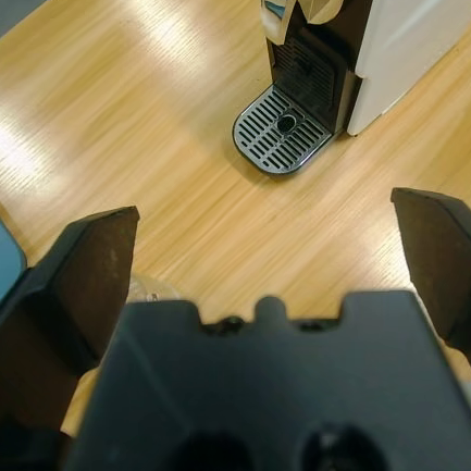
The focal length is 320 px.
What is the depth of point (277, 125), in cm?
32.0
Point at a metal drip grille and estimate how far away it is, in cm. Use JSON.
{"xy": [276, 136], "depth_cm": 31.7}
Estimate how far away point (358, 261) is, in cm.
31.0
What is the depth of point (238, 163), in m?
0.342
